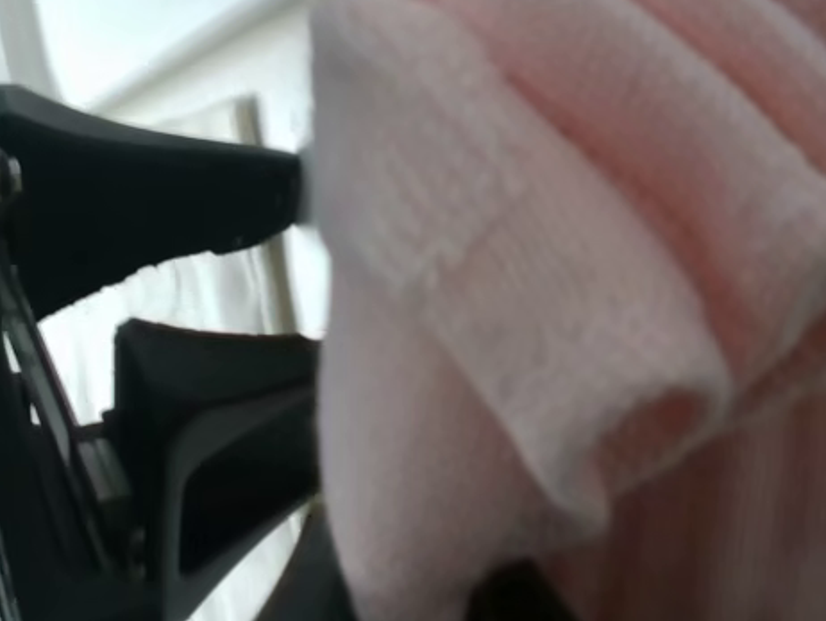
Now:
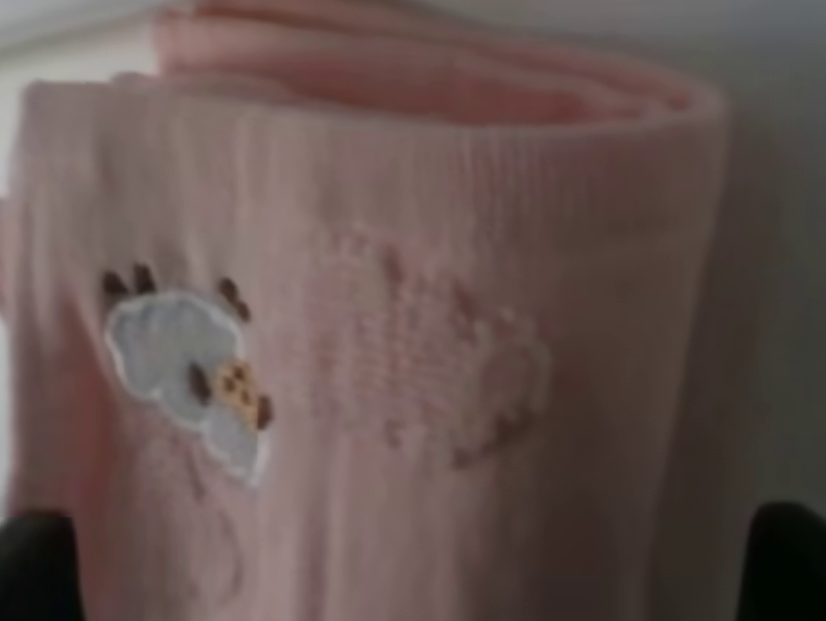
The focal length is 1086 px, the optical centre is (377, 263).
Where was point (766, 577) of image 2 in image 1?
on the gripper
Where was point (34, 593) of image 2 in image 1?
on the gripper
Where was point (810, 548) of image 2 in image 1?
on the gripper
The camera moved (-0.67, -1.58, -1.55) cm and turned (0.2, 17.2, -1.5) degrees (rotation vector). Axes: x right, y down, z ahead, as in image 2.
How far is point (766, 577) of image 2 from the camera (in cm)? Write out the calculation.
Same point in image 1: it moves with the camera, so can't triangulate
Estimated depth ≈ 9.8 cm
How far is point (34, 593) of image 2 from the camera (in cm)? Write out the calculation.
Same point in image 1: it moves with the camera, so can't triangulate
Estimated depth ≈ 9.6 cm
